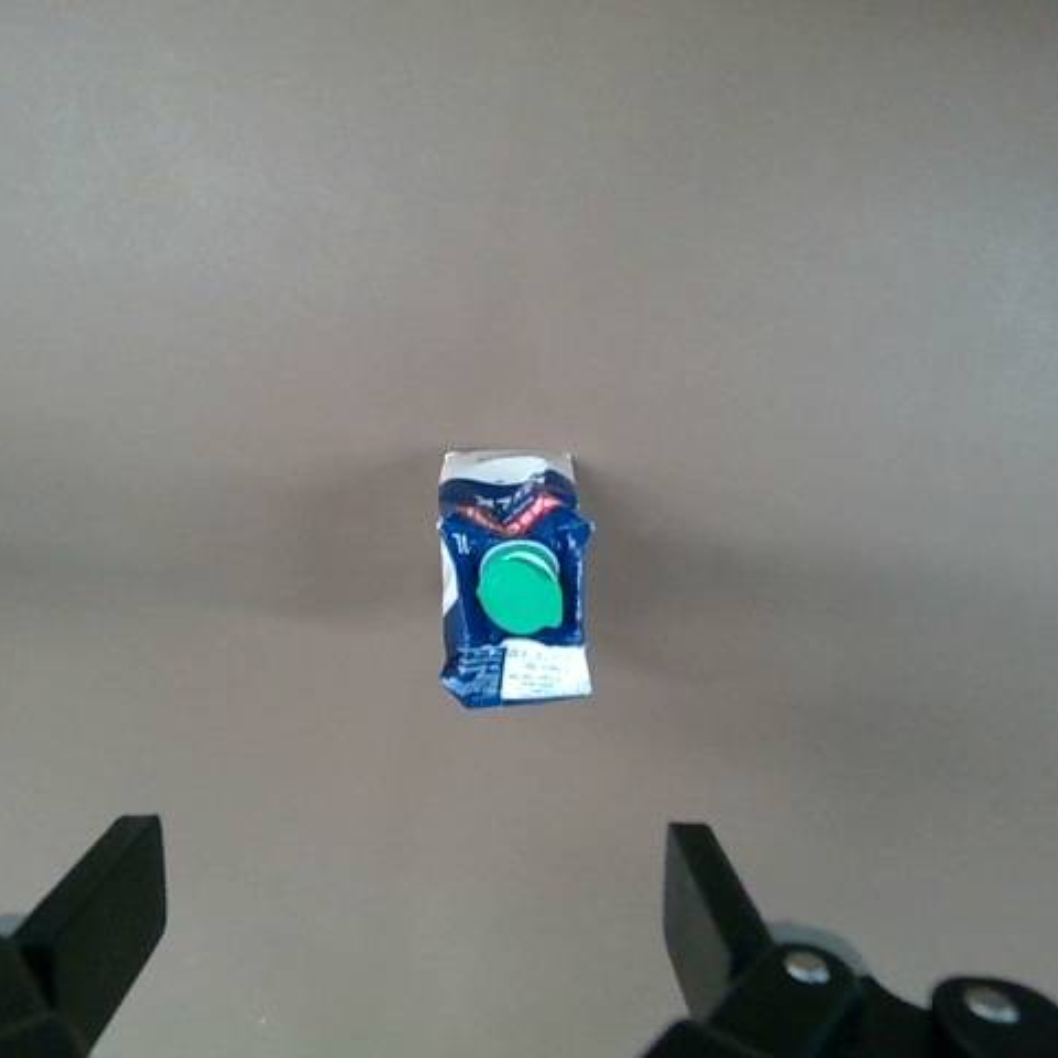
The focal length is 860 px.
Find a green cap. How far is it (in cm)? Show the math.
Pixel: (521, 589)
Edge pixels: (520, 543), (520, 633)
Size in pixels = 633 - 543 = 90 px
True size: about 3.4 cm
Distance from the camera = focal length * true size / size in pixels = 860 * 3.4 / 90 = 32.5 cm
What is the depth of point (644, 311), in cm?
48.5
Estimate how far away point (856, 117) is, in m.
0.456
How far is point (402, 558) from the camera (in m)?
0.525
